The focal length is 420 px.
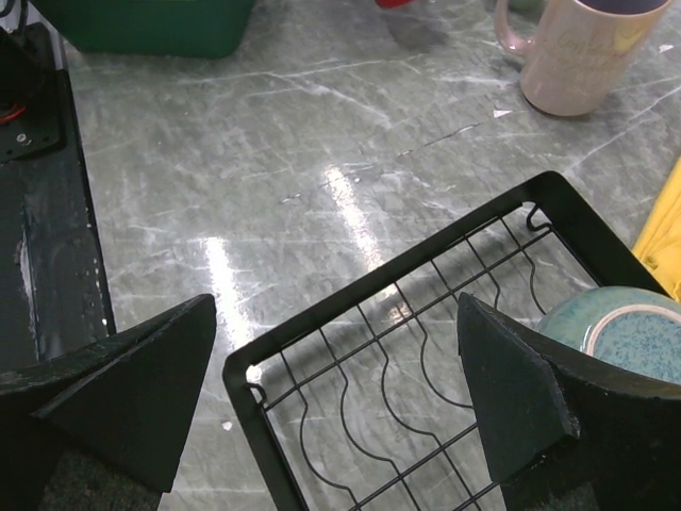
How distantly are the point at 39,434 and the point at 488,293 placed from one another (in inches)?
13.17

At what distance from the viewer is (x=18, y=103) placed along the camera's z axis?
459 mm

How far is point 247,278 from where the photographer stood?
1.242 feet

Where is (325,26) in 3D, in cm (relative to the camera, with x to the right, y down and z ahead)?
(-2.7, -26.6, 48.7)

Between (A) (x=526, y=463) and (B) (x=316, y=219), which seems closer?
(A) (x=526, y=463)

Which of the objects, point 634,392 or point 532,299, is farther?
point 532,299

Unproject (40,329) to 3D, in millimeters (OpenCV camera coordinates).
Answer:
(-276, 68, 371)

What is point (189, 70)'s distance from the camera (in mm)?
478

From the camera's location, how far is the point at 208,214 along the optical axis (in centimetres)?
40.6

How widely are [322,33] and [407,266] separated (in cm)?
32.0

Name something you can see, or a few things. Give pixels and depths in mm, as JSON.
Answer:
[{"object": "beige-pink mug", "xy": [583, 55], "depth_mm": 342}]

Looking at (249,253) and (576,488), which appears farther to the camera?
(249,253)

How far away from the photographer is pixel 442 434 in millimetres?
318

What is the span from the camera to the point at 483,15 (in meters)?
0.473

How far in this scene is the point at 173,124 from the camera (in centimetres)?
45.1

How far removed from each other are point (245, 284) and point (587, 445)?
0.336 meters

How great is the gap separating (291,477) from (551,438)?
0.258 metres

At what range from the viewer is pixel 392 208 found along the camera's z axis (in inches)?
15.44
